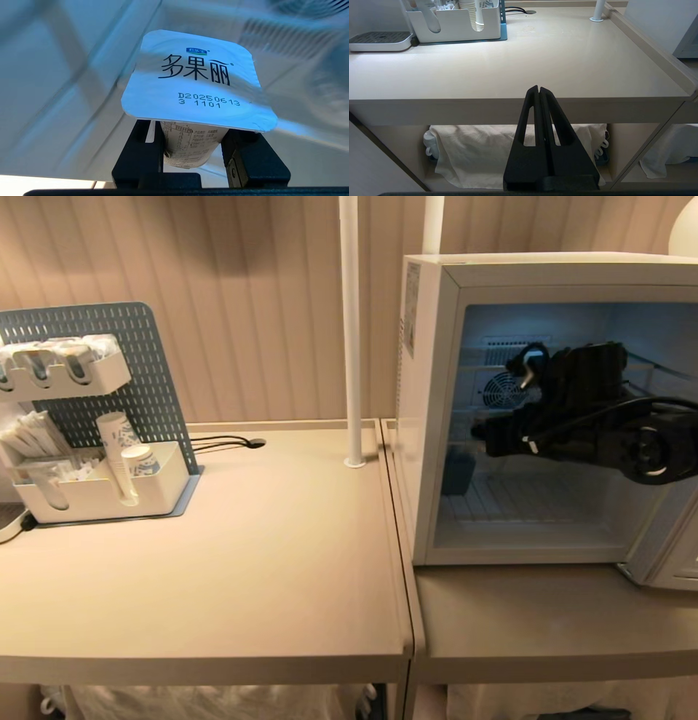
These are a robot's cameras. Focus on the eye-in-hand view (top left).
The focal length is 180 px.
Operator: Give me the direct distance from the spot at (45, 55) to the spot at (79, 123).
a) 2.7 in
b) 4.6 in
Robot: a)
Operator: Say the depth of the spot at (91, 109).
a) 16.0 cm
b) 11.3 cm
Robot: a)
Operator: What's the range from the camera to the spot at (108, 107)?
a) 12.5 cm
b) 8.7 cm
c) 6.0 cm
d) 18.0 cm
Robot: d)
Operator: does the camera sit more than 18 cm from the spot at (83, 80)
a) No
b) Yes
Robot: a)
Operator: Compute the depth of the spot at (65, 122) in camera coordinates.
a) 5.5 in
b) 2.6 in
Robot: a)
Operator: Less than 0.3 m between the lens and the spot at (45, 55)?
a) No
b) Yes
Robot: b)
